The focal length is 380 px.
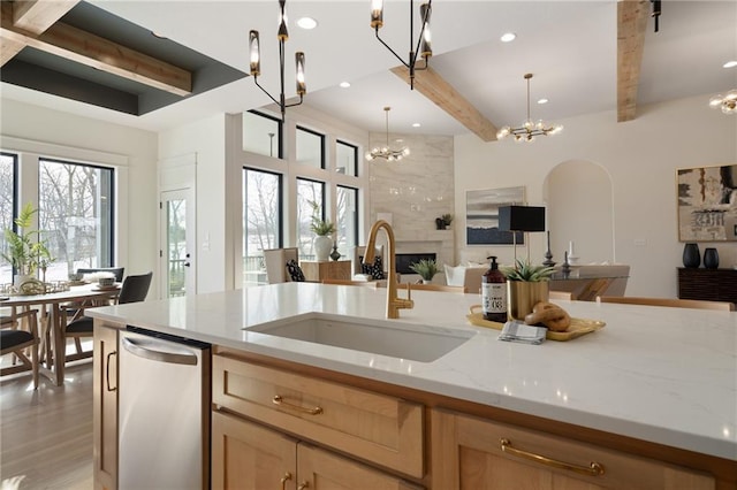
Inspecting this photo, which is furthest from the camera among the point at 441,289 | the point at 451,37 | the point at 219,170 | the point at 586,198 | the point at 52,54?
the point at 586,198

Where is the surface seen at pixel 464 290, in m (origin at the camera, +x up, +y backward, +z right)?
(-0.26, -2.19, 0.56)

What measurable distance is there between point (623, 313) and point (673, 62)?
497 cm

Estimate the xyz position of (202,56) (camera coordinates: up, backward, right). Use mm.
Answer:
(2057, -4145, -1818)

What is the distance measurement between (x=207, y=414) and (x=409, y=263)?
6.63 m

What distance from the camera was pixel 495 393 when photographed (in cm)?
72

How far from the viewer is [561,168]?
24.6ft

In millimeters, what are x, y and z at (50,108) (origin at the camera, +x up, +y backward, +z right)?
(1677, -4660, -3912)

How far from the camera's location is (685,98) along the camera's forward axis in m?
5.86

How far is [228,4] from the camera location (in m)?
2.70

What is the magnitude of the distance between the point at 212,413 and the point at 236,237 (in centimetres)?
425

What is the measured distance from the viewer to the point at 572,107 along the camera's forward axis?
6.21 m

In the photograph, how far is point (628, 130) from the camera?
6.27 meters

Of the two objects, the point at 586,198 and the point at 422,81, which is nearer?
the point at 422,81

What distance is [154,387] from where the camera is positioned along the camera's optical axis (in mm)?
1338

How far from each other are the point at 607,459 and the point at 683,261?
22.2 ft

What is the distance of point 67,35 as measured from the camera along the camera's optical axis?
342 centimetres

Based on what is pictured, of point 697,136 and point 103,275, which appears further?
point 697,136

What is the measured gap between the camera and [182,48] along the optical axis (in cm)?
398

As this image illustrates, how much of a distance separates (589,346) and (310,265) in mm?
5139

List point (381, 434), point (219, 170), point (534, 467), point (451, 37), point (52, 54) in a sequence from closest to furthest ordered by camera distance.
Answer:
point (534, 467) < point (381, 434) < point (451, 37) < point (52, 54) < point (219, 170)

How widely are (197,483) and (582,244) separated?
773 centimetres

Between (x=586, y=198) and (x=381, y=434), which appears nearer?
(x=381, y=434)
